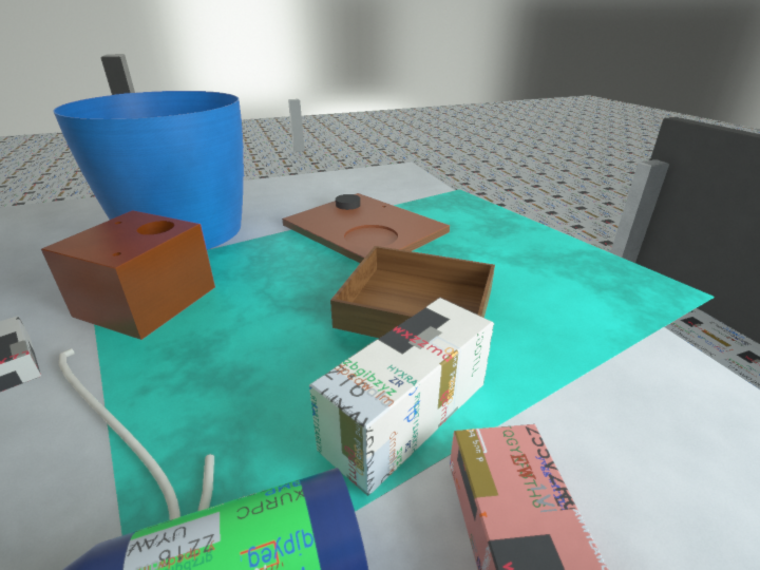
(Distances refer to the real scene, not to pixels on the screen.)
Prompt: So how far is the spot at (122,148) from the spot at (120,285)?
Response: 12 cm

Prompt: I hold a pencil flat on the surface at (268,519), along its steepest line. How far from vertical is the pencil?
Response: 88°

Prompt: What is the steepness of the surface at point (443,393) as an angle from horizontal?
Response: 90°

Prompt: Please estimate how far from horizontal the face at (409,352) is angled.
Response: 0°

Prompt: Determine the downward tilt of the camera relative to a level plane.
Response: 32°

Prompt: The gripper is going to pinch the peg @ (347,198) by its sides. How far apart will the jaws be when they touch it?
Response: 3 cm

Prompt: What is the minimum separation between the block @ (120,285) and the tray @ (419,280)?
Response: 11 cm

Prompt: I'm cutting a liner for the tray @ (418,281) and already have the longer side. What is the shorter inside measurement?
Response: 8 cm

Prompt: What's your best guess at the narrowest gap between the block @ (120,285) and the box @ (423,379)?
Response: 16 cm

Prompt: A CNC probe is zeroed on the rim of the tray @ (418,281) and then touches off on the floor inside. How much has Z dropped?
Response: 2 cm

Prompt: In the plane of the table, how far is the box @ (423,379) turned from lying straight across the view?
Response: 47°

